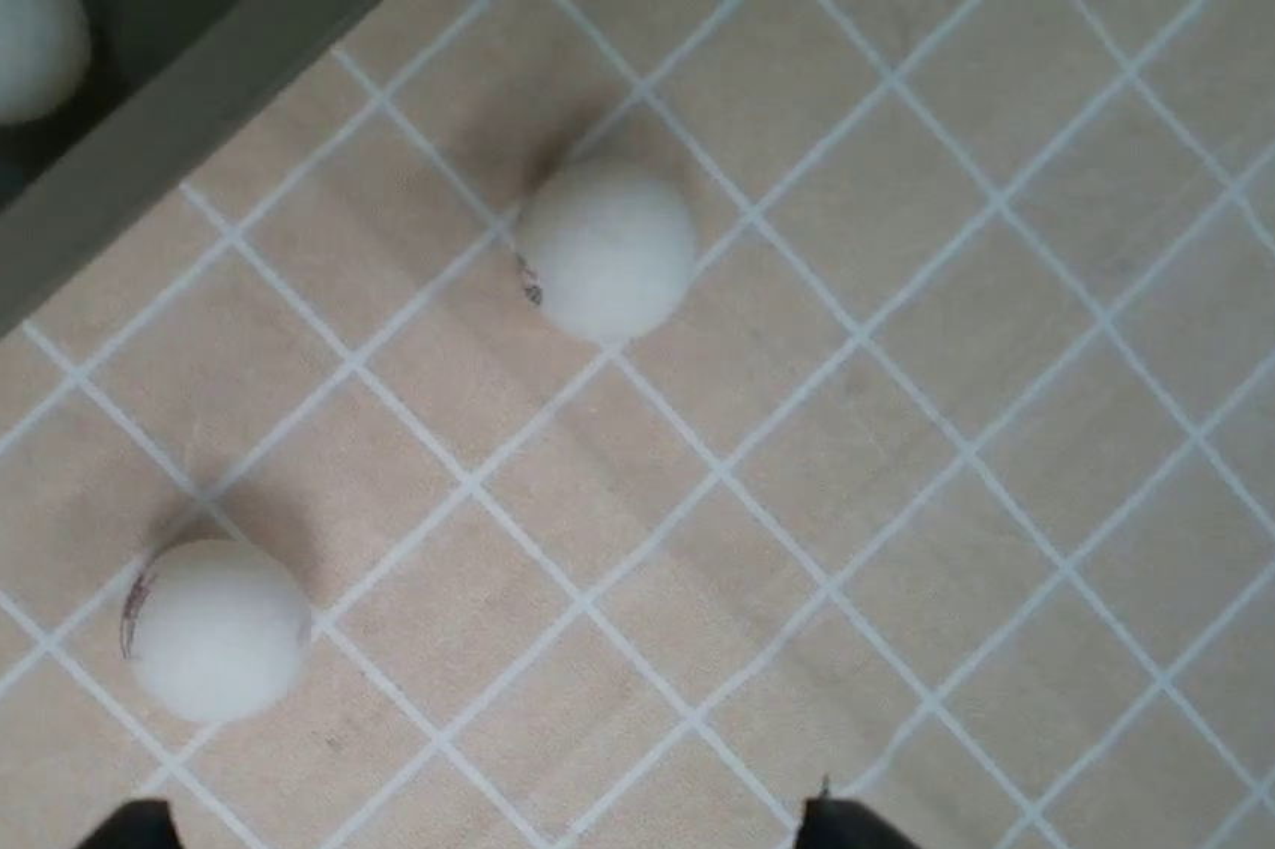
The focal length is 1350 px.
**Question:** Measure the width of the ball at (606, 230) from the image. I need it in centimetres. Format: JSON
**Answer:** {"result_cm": 3.9}

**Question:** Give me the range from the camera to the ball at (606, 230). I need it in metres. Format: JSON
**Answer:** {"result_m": 0.283}

